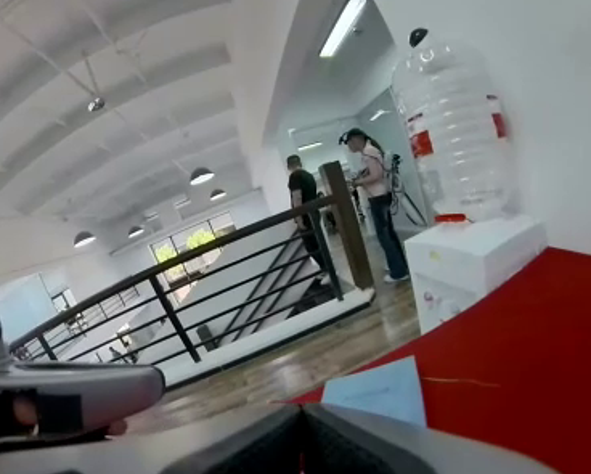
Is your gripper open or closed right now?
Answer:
It looks closed
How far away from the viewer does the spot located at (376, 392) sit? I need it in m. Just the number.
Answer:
0.27
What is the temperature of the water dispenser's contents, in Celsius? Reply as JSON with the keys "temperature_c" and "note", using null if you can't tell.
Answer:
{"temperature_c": null, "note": "The temperature can't be told from the photo."}
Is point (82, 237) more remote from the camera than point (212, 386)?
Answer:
Yes.
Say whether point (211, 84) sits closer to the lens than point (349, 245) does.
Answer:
No.
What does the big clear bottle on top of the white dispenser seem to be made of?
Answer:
Clear plastic
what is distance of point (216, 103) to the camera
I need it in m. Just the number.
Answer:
4.66
